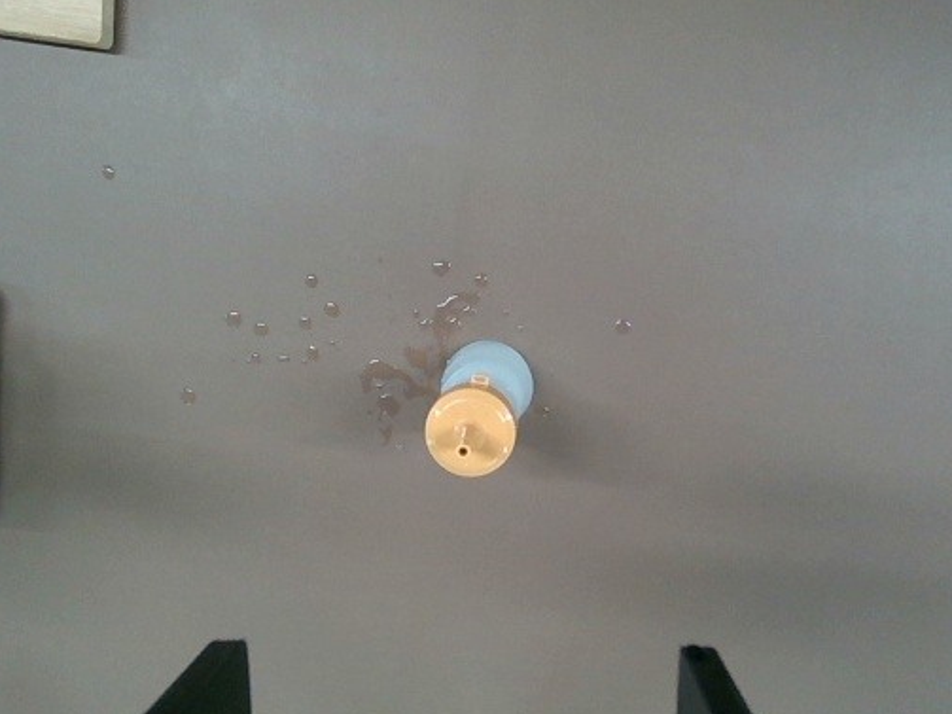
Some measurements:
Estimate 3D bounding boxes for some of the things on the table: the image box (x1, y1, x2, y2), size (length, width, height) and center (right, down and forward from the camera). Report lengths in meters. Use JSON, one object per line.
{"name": "bottle with orange cap", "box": [426, 341, 534, 477], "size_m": [0.061, 0.057, 0.172], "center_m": [0.007, 0.027, 0.493]}

